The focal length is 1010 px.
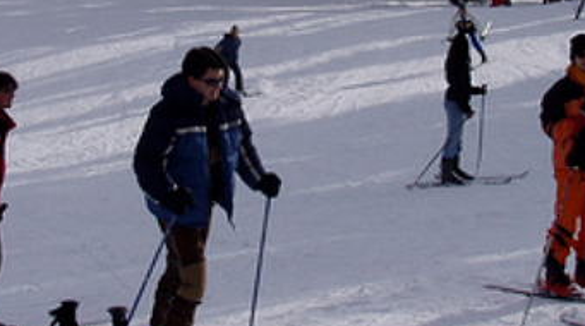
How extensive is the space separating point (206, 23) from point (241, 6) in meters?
3.67

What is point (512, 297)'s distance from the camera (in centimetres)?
724

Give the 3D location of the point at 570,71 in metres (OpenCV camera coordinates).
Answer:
(1.80, -0.60, 6.55)

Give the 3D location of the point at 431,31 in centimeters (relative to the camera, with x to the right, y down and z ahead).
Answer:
(320, -302, 2318)

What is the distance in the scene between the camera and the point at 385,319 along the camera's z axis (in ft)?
22.7

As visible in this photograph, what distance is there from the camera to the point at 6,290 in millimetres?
8751

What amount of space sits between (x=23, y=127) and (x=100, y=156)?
2.68 meters

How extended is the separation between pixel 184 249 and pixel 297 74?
14.3 metres

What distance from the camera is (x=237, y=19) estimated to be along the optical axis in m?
26.3

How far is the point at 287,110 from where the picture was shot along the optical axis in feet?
56.1

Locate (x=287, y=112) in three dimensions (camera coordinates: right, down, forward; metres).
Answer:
(-0.09, -0.85, 16.96)

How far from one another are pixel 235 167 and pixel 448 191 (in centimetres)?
624

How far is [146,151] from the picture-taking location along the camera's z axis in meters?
5.42

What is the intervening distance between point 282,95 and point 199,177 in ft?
42.0

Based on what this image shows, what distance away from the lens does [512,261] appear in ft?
27.5

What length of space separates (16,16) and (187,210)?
23.6m

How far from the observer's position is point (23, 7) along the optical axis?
2887 cm

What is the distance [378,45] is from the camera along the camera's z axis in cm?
2174
